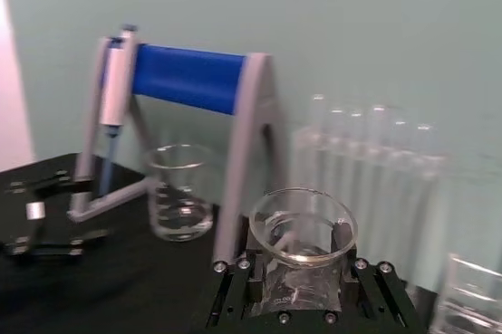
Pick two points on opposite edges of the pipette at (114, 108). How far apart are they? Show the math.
Physical span ≈ 23.5 cm
Edges: (103, 195), (125, 26)
Span in the image = √((125 − 103)² + (195 − 26)²) = 170 px
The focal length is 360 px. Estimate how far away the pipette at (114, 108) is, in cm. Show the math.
Distance from the camera = focal length × physical span / span in the image = 360 × 23.5 / 170 = 49.8 cm
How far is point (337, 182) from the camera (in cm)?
46.3
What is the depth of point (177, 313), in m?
0.381
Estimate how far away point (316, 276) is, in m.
0.141
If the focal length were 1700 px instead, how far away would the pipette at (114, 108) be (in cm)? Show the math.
Distance from the camera = focal length × physical span / span in the image = 1700 × 23.5 / 170 = 235.0 cm
